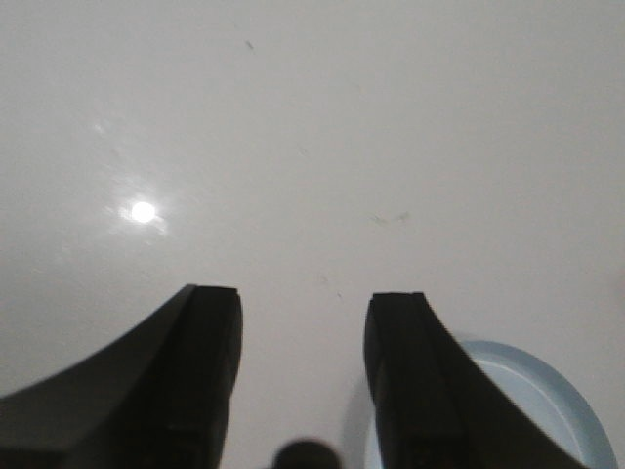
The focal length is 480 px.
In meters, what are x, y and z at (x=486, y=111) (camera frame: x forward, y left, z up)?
(0.475, -0.171, 0.099)

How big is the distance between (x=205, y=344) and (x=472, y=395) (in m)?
0.050

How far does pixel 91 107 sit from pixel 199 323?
0.418m

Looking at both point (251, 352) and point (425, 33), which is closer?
point (251, 352)

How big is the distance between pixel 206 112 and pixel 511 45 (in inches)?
12.69

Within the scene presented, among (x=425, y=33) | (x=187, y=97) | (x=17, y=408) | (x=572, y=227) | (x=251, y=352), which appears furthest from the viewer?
(x=425, y=33)

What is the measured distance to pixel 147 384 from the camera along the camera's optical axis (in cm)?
7.9

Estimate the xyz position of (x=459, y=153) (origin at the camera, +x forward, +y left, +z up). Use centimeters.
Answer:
(45.6, -13.9, 5.6)

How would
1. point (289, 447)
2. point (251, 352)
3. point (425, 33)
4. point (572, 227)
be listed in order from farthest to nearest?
point (425, 33), point (572, 227), point (251, 352), point (289, 447)

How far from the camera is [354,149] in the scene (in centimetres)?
45.3

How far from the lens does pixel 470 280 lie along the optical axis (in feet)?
1.349

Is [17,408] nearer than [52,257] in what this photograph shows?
Yes

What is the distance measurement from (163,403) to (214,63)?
0.445 m

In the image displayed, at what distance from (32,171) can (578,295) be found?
19.16 inches

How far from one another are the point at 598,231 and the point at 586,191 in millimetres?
39

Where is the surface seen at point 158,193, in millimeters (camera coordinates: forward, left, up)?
(427, 138, 17)

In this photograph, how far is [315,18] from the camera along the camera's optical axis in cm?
50.5

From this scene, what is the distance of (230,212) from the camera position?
42.4cm

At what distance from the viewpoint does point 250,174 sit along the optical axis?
0.438 m

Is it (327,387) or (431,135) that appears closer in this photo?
(327,387)

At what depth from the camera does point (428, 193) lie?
439 millimetres

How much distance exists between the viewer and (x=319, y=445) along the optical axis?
0.359 m

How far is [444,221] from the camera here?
1.411 ft
